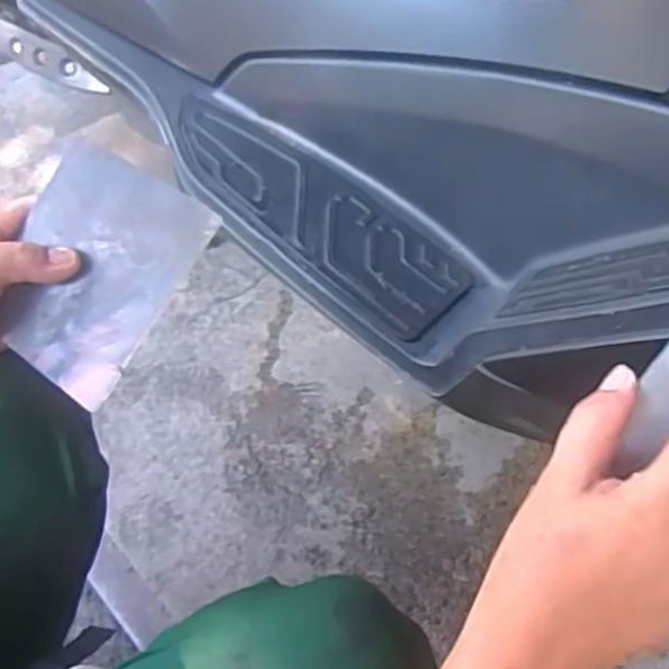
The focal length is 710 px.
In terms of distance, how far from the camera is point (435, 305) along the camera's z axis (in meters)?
0.609

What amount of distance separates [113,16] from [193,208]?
0.438m

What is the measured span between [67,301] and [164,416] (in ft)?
1.752

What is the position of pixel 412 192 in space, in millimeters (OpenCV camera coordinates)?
(75, -125, 679)

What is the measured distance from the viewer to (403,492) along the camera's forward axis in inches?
34.30

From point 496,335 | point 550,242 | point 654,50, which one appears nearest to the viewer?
point 654,50

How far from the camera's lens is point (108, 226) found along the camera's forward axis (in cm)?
45.2

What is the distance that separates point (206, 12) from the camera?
2.368ft

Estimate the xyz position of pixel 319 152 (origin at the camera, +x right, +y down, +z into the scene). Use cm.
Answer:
(-1.0, -16.2, 69.8)

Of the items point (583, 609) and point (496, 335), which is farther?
point (496, 335)

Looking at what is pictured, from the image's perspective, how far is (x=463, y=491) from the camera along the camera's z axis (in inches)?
34.08

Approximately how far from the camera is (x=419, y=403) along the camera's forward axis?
3.126 ft

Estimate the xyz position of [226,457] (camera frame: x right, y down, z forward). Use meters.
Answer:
(-0.135, 0.164, 0.923)

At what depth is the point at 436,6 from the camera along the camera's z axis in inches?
22.85

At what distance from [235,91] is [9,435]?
399mm

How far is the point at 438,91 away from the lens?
58.1 cm

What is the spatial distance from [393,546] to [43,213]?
0.546 meters

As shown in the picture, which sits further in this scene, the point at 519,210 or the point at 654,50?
the point at 519,210

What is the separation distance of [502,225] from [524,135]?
0.091 meters

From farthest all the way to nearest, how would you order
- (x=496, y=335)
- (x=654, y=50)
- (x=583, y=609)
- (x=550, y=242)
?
(x=550, y=242) > (x=496, y=335) > (x=654, y=50) > (x=583, y=609)

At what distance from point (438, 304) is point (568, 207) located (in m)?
0.133

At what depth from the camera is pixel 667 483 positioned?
26.0cm

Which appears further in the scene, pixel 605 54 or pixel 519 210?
pixel 519 210
